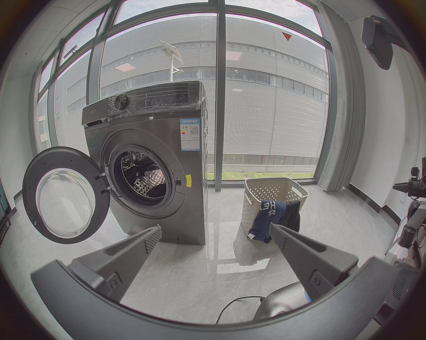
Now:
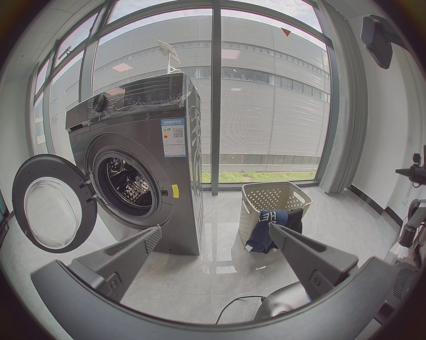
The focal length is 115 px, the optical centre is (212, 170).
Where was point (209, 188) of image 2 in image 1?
[212, 185]
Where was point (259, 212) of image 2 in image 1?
[260, 201]
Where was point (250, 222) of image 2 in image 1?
[252, 212]
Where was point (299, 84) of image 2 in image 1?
[299, 87]
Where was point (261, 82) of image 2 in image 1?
[263, 83]
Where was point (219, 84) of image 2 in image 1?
[224, 85]
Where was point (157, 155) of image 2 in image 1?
[174, 148]
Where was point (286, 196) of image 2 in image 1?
[285, 191]
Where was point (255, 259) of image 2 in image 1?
[256, 248]
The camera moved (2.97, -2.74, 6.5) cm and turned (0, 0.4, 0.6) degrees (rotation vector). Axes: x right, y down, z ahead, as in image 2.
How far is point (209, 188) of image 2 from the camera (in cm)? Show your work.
In image 1: (212, 185)
Lens distortion: small
Without the rotation = (212, 185) rotated by (0, -0.4, -0.6) degrees = (211, 185)
Shift in y = 185 - 188 = -3 px, too small to triangulate
Estimated depth ≈ 118.7 cm
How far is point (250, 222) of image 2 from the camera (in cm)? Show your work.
In image 1: (252, 212)
Lens distortion: too large to triangulate
Estimated depth ≈ 53.5 cm
